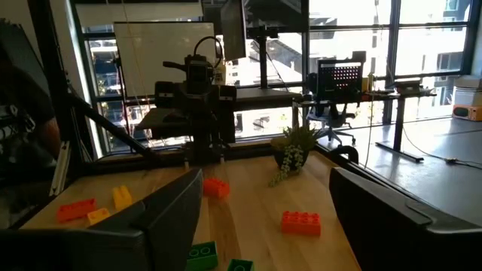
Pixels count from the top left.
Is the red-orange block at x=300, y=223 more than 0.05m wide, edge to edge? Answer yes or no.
no

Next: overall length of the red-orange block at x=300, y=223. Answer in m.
0.063m

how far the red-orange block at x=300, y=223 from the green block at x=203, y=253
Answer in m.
0.161m

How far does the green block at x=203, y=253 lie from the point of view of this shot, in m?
0.343m

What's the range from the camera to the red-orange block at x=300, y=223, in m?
0.401m

